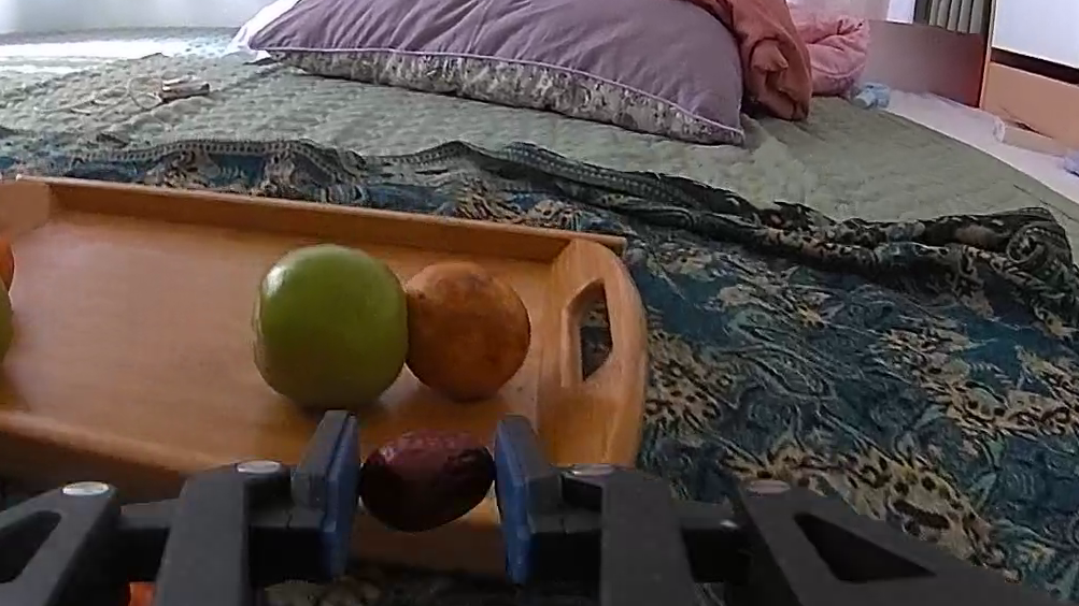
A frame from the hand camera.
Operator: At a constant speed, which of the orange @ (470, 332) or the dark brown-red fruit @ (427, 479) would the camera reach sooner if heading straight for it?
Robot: the dark brown-red fruit
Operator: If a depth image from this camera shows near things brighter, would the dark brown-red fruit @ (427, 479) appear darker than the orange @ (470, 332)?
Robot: no
